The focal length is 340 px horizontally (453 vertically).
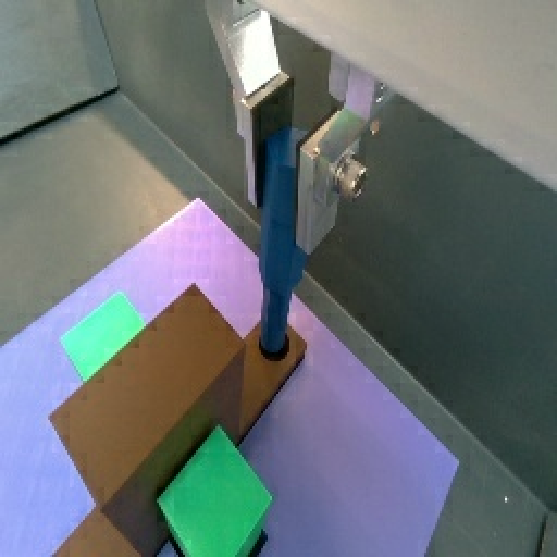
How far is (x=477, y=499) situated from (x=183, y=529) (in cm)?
22.3

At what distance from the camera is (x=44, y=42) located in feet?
1.258

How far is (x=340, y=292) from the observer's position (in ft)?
1.004

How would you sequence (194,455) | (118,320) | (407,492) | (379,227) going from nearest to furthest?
(194,455) → (118,320) → (407,492) → (379,227)

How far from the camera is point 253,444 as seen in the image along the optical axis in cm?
18.8

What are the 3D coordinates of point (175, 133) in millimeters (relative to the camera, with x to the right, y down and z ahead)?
(-111, -124, 388)

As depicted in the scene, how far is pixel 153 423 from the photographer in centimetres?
10.9

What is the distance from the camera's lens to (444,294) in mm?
251

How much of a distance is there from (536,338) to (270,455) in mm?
184

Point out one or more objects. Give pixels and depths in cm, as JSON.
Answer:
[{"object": "bar", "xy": [155, 392], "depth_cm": 11.4}, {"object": "peg", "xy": [277, 253], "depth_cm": 16.4}]

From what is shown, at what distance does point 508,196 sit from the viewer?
211 millimetres

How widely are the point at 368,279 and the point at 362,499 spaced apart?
141 millimetres

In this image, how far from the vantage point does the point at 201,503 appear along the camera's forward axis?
0.401ft

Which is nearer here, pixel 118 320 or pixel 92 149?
pixel 118 320

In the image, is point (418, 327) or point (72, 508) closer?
point (72, 508)

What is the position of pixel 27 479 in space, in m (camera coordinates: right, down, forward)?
(-0.122, 0.075, 0.167)

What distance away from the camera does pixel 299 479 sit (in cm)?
18.2

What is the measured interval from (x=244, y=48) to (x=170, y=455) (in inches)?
4.43
